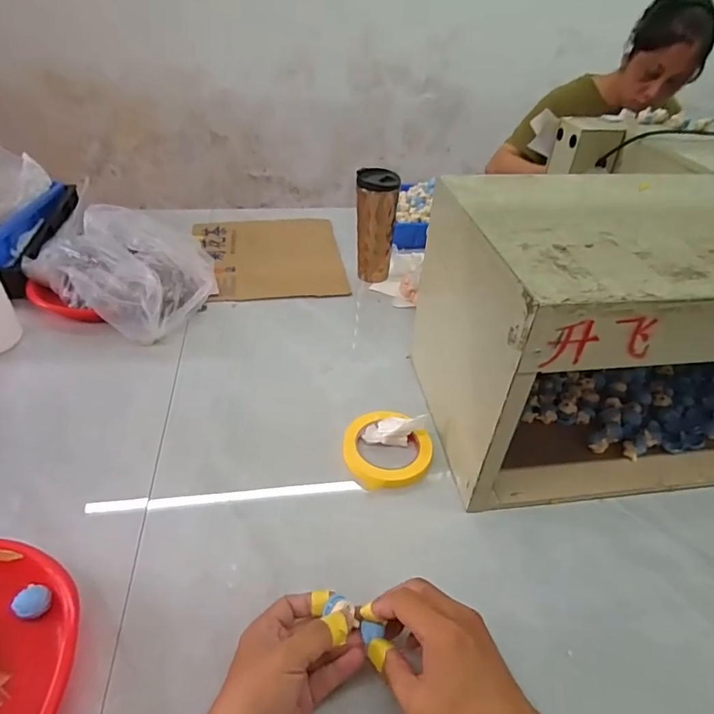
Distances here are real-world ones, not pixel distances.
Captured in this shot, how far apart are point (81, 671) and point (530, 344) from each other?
18.38 inches

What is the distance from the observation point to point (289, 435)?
620 millimetres

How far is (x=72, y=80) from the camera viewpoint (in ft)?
5.91

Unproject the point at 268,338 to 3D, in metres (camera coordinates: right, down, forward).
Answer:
(-0.142, -0.029, 0.764)

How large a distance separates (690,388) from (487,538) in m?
0.40

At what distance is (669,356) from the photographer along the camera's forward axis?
0.42 meters

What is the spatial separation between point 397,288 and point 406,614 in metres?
0.62

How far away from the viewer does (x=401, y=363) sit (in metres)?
0.73

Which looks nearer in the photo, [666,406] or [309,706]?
[309,706]

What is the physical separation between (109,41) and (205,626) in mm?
2089

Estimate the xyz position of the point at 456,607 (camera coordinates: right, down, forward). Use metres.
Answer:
(0.076, 0.193, 0.365)

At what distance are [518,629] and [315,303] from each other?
0.56m

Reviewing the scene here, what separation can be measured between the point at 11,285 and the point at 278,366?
455 millimetres

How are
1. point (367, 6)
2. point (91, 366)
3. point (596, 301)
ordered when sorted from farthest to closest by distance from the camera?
1. point (367, 6)
2. point (91, 366)
3. point (596, 301)

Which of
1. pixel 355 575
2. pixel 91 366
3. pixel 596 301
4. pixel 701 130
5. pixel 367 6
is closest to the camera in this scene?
pixel 596 301

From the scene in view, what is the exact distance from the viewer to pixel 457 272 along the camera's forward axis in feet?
1.72

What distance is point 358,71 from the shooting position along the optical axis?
1.91 m

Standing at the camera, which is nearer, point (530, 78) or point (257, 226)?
point (257, 226)

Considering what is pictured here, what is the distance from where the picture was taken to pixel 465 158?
2.07 metres

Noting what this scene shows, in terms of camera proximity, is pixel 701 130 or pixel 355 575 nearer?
pixel 355 575

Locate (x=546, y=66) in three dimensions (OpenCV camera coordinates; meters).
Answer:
(0.799, -1.225, 2.003)

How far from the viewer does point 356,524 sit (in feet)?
1.72

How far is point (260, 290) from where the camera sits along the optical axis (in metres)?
0.88
